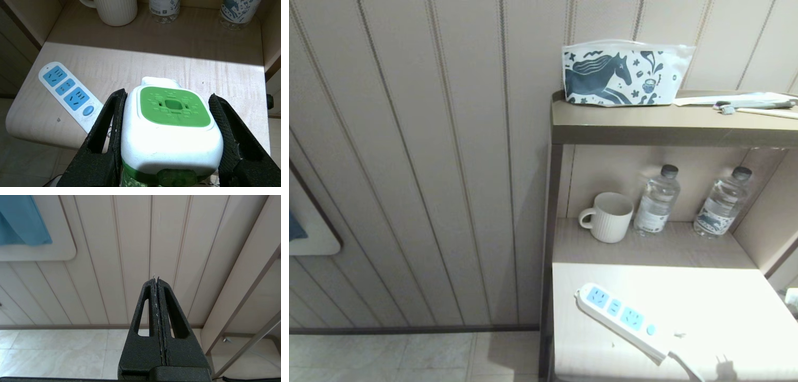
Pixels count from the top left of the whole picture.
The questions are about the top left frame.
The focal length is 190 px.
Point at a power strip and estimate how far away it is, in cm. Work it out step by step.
Location: (67, 92)
Edges: (60, 104), (83, 84)
Size in pixels = √((83 − 60)² + (104 − 84)²) = 30 px
Physical size ≈ 5.5 cm
Distance from the camera = focal length × physical size / size in pixels = 190 × 5.5 / 30 = 34.8 cm
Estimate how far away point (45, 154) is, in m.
1.142
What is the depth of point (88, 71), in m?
0.386
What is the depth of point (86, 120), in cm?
33.2
